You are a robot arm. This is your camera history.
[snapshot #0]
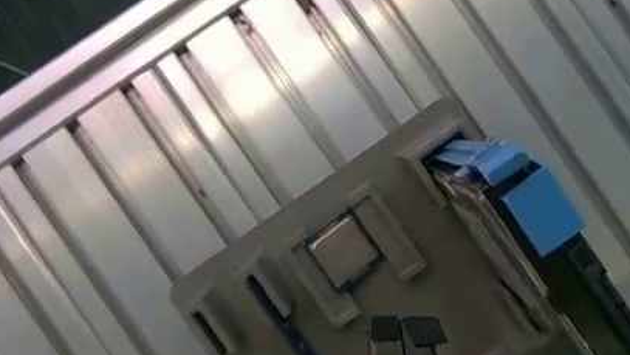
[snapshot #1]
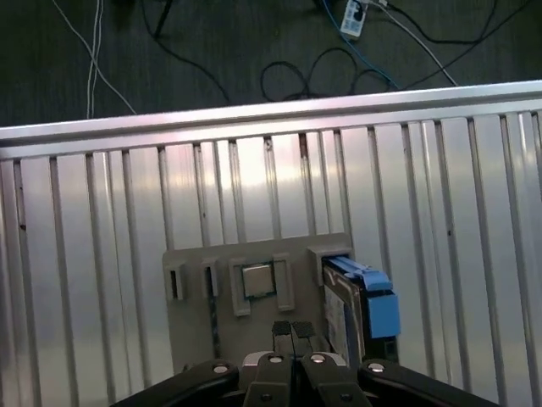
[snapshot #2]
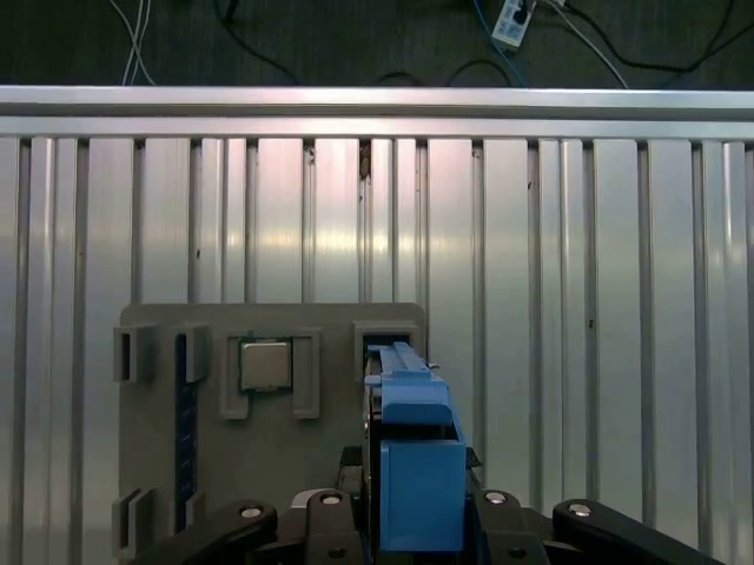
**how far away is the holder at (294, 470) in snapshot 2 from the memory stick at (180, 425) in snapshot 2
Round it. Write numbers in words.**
three inches

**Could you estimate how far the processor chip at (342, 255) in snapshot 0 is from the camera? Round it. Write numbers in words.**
fourteen inches

